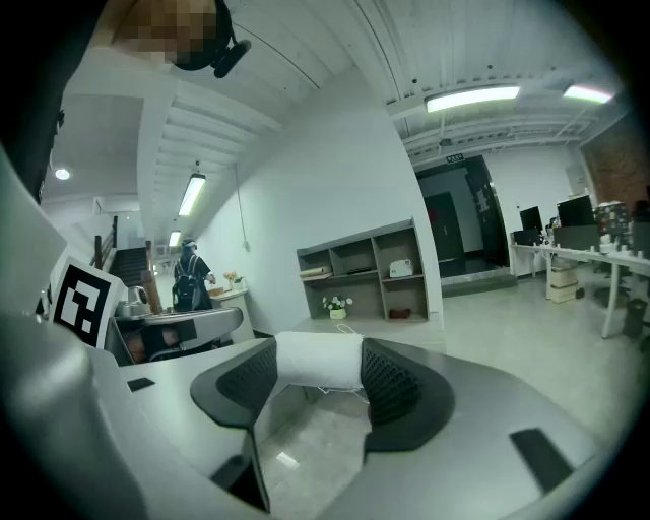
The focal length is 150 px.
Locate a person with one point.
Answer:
(190, 280)

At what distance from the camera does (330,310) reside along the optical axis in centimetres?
112.8

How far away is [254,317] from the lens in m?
1.889

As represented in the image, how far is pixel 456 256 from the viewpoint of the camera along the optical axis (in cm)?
285.9

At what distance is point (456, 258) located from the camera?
9.328ft

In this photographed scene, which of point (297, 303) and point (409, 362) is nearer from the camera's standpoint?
point (409, 362)

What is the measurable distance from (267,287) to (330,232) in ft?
3.246

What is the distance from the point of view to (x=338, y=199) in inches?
42.03

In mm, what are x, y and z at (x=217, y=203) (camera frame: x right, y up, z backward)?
(-1766, 971, -2168)

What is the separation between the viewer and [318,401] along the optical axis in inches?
39.50

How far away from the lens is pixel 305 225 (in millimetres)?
1256

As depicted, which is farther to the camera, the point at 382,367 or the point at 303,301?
the point at 303,301

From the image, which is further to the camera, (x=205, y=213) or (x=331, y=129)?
(x=205, y=213)

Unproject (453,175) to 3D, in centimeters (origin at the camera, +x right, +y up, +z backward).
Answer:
(290.3, 193.4, -252.5)

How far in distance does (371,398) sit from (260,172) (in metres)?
1.947

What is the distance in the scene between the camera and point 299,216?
127.9cm

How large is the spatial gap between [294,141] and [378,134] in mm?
799

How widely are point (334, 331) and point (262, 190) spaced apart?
1.543 m
